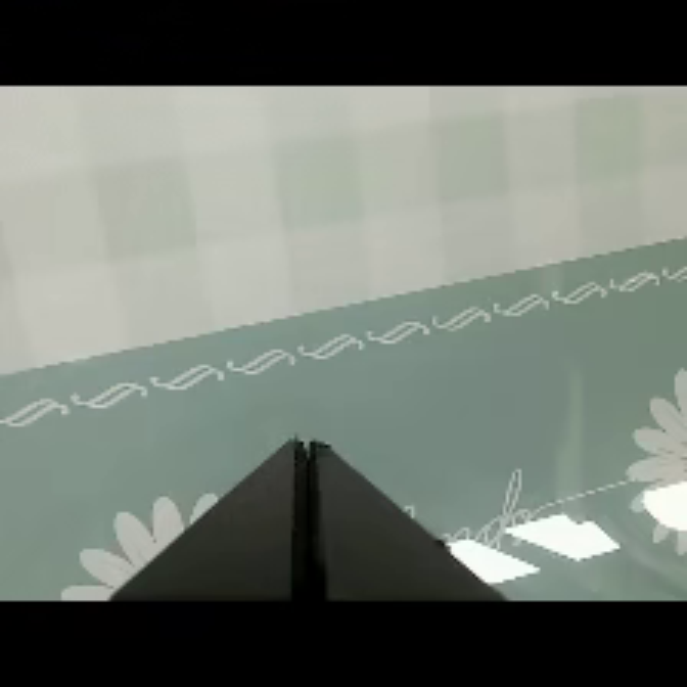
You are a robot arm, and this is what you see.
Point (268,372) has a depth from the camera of 34.9 cm.
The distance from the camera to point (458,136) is 35.5 cm.
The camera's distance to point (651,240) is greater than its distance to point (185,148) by 7.7 cm.
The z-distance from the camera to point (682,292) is 40.9 cm.
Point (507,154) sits 36.4 cm from the camera.
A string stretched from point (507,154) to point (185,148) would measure 15.8 cm.
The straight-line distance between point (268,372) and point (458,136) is 14.6 cm.
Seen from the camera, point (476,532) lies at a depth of 39.7 cm.
